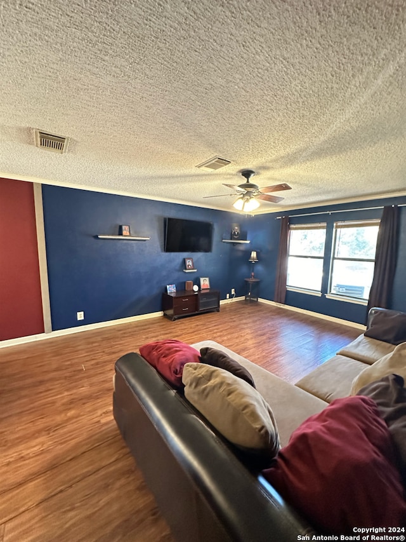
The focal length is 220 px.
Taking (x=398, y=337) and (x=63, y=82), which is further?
(x=398, y=337)

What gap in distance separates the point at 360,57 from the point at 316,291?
4.35 metres

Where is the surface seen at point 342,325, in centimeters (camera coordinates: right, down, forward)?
(270, 104, 427)

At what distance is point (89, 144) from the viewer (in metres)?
2.00

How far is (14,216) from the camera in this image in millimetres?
3016

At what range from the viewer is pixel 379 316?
254 centimetres

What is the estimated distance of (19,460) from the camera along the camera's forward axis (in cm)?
152

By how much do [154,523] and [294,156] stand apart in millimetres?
2970

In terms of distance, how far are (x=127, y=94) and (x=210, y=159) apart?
1.07 meters

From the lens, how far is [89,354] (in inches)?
115

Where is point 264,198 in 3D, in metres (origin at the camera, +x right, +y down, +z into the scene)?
(0.84, -0.99, 3.00)

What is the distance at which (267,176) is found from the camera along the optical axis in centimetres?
291

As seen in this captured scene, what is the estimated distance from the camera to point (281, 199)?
119 inches

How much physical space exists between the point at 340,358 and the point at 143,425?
187cm

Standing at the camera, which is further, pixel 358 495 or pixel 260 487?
pixel 260 487

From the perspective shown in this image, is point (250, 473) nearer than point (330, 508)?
No

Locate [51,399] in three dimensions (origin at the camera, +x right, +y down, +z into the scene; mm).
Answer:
(-1433, 1220, 2086)

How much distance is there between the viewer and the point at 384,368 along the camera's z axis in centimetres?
140

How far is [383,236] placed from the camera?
12.1 feet

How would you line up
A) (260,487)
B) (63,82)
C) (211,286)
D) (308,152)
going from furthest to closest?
1. (211,286)
2. (308,152)
3. (63,82)
4. (260,487)

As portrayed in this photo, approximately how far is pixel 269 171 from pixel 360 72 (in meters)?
1.57

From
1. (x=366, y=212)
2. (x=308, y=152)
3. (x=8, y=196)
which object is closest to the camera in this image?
(x=308, y=152)

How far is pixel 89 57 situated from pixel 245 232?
4.96 meters
